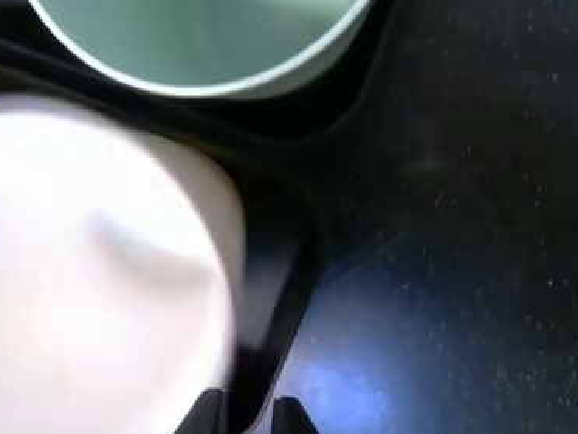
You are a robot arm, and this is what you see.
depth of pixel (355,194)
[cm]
Close to 16.3 centimeters.
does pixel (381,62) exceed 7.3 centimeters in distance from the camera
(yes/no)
Yes.
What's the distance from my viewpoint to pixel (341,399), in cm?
Around 17.0 centimeters.
